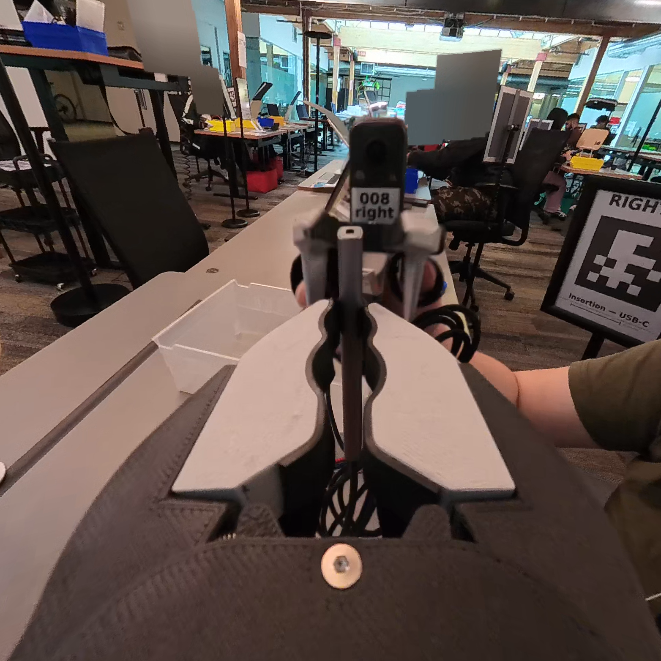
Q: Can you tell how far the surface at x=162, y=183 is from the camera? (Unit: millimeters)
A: It's 1144 millimeters away.
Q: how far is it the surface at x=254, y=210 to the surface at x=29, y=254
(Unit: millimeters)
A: I get 1970 millimeters.
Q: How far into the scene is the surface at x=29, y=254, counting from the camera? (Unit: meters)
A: Maybe 2.685 meters.
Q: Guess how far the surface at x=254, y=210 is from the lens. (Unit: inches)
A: It's roughly 151.4 inches from the lens.
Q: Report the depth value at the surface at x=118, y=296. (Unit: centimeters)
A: Estimated at 203.9 centimeters.
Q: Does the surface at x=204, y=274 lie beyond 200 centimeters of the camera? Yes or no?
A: no
